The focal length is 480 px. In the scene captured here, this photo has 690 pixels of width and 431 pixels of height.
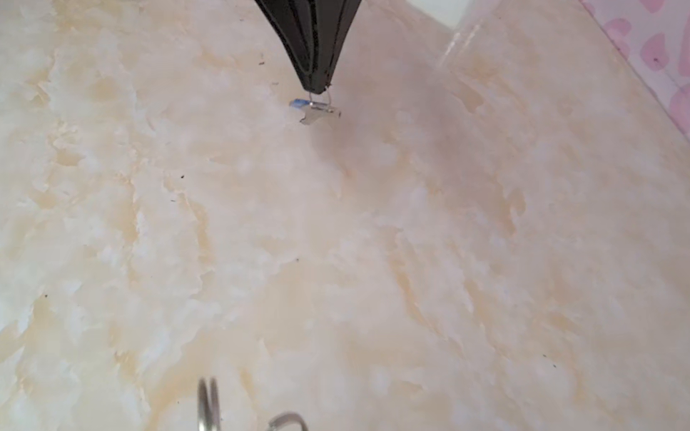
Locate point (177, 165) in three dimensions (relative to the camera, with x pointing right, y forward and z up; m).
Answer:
(-0.128, 0.348, 0.036)

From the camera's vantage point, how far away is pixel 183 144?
0.360 meters

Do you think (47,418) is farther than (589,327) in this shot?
No

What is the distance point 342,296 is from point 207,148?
0.485ft

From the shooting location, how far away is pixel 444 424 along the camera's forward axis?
321 millimetres

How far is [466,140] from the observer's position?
0.472m

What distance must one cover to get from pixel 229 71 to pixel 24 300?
0.831 feet

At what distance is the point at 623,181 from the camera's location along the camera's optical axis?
0.509 meters

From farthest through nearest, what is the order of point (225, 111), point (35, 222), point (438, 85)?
point (438, 85)
point (225, 111)
point (35, 222)

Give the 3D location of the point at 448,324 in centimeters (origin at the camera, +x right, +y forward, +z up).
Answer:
(6.5, 36.1, -7.0)

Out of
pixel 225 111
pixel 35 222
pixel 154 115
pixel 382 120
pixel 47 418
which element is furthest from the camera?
pixel 382 120

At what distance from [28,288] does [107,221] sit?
6.6cm

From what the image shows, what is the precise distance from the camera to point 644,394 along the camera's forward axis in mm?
389

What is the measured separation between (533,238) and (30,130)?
0.401 meters

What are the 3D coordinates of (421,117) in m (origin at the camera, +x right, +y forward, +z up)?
(0.062, 0.471, 0.084)

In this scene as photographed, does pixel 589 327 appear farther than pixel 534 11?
No

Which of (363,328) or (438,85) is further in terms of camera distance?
(438,85)

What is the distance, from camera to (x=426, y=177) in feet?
1.412

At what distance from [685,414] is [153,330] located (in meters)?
0.356

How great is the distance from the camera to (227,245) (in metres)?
0.329

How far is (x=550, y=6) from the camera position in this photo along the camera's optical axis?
65.5 cm

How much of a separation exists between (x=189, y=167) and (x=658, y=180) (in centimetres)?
42.8

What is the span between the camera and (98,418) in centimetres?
24.3
